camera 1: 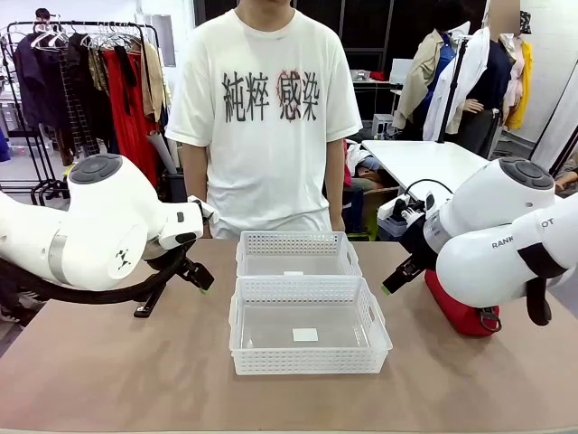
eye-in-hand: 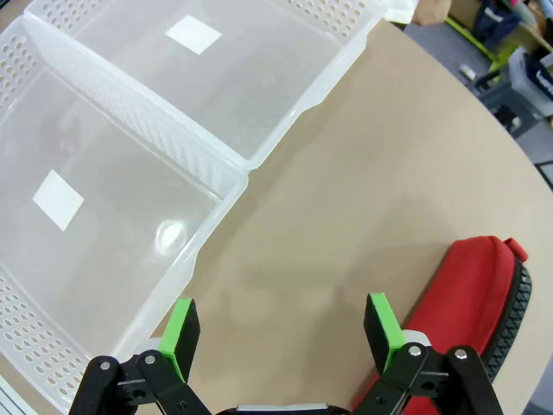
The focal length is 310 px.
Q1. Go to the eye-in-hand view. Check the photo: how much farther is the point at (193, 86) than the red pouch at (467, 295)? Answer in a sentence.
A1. Subtracting the depth of the red pouch at (467, 295) from that of the point at (193, 86) gives 5.0 centimeters.

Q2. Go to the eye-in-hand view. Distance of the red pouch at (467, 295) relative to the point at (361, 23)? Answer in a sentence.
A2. The 3D distance between the point at (361, 23) and the red pouch at (467, 295) comes to 26.6 centimeters.

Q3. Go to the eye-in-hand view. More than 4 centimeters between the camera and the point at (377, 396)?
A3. Yes.

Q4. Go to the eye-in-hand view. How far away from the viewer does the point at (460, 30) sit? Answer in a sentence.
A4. The point at (460, 30) appears at a camera distance of 147.2 centimeters.

